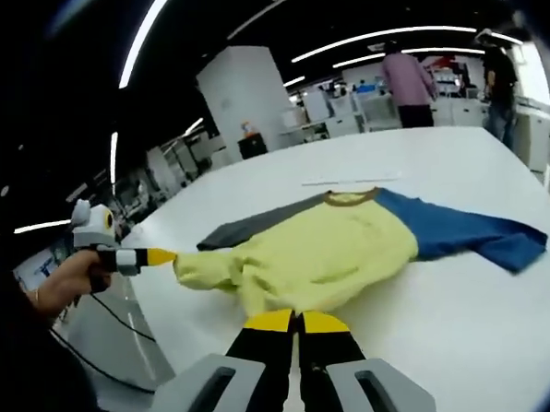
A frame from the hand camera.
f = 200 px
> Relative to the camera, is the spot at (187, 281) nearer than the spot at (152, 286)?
yes
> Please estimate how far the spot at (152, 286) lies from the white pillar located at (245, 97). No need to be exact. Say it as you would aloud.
two thousand nine hundred nine millimetres
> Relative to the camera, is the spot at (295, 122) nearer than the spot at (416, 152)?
no
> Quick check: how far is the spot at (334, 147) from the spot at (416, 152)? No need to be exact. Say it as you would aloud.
four hundred thirty-five millimetres
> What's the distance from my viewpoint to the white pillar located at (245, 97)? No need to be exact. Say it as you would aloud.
two thousand six hundred fifty-two millimetres
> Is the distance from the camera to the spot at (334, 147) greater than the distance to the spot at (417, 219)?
yes
